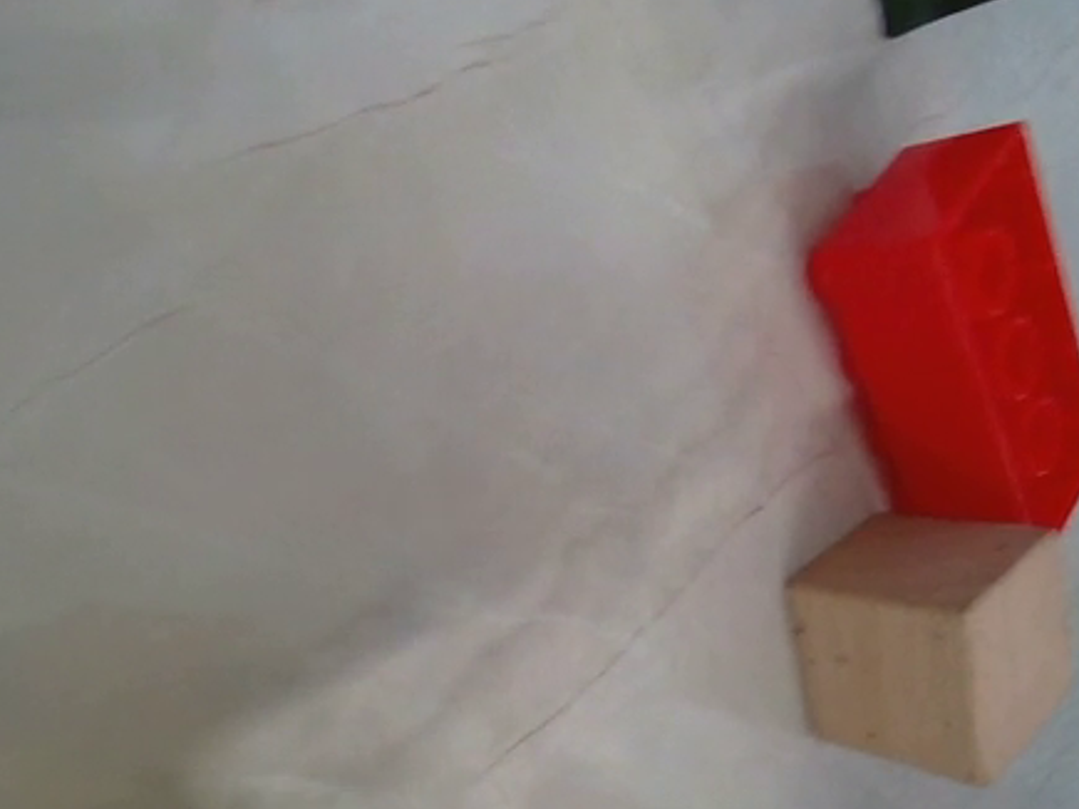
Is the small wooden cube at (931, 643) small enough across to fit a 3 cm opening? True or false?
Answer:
false
